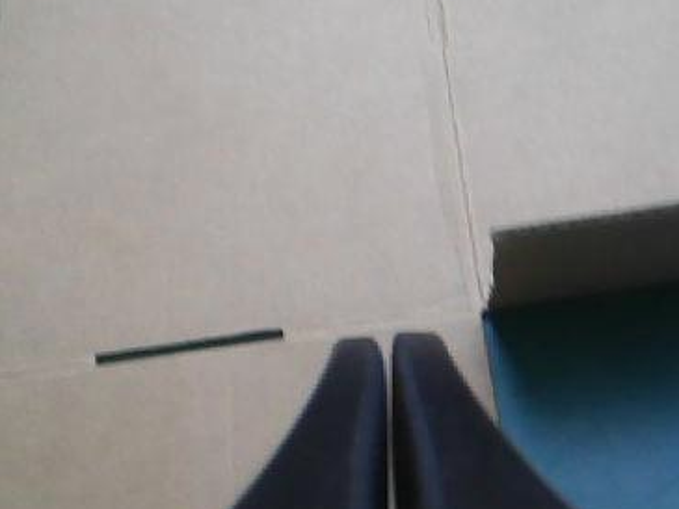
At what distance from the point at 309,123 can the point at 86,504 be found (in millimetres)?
136

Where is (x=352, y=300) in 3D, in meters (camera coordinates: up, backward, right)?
(-0.014, -0.284, 0.004)

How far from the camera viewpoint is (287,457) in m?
0.09

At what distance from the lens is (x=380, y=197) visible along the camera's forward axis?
11.69 inches

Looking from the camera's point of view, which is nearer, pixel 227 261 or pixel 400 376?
pixel 400 376

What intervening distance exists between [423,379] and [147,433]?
0.19m

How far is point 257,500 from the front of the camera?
83mm

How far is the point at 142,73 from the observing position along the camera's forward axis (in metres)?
0.33

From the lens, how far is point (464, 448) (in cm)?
8.9

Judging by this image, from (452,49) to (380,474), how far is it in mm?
244

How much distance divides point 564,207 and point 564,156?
0.02 meters

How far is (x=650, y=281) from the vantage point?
271mm

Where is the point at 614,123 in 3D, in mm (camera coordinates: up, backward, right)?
(43, -295, 90)

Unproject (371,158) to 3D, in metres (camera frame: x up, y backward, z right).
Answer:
(0.032, -0.303, 0.010)

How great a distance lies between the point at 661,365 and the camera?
0.866 ft

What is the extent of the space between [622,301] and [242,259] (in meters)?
0.12

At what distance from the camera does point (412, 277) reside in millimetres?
284

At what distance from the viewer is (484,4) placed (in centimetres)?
32.1

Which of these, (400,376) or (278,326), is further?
(278,326)

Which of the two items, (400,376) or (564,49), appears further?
(564,49)

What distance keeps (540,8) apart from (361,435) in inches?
10.13
